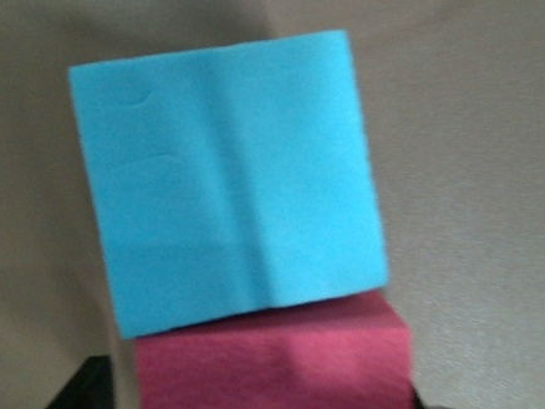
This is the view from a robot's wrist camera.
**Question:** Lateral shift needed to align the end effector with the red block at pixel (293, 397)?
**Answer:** Right by 1.4 centimetres.

